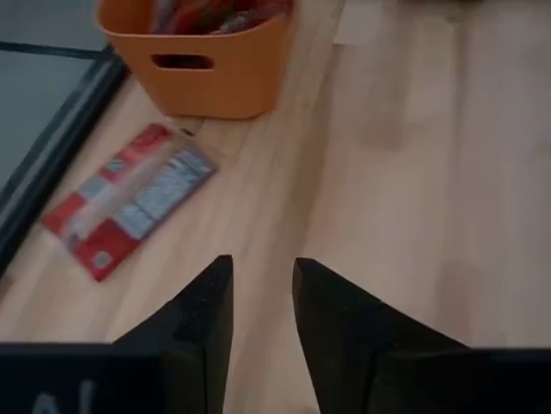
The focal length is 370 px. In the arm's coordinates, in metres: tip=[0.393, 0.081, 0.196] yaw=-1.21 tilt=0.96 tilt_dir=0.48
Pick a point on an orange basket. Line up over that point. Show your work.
Orange basket: pixel (230, 90)
Where the gripper would land: (293, 389)
Gap right in the picture ≈ -0.037 m
Gap up in the picture ≈ 0.258 m
Picture right, in the arm's axes = (cos(yaw), sin(yaw)) = (cos(-1.21), sin(-1.21)) = (0.353, -0.936)
Picture up, in the arm's axes = (-sin(yaw), cos(yaw)) = (0.936, 0.353)
Move = gap right × picture right + gap up × picture up = -0.037 × (0.353, -0.936) + 0.258 × (0.936, 0.353) = (0.228, 0.126) m
New position = tip + move = (0.393, 0.081) + (0.228, 0.126) = (0.621, 0.207) m
Distance to move = √(0.228² + 0.126²) = 0.260 m
Already lined up (within 0.02 m)? 0.260 ≥ 0.02, so no
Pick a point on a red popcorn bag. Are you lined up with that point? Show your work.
Red popcorn bag: pixel (115, 208)
Where the gripper would land: (293, 389)
Gap right in the picture ≈ -0.159 m
Gap up in the picture ≈ 0.160 m
Picture right, in the arm's axes = (cos(yaw), sin(yaw)) = (cos(-1.21), sin(-1.21)) = (0.353, -0.936)
Picture up, in the arm's axes = (-sin(yaw), cos(yaw)) = (0.936, 0.353)
Move = gap right × picture right + gap up × picture up = -0.159 × (0.353, -0.936) + 0.160 × (0.936, 0.353) = (0.094, 0.205) m
New position = tip + move = (0.393, 0.081) + (0.094, 0.205) = (0.487, 0.286) m
Distance to move = √(0.094² + 0.205²) = 0.226 m
Lined up (within 0.02 m)? 0.226 ≥ 0.02, so no
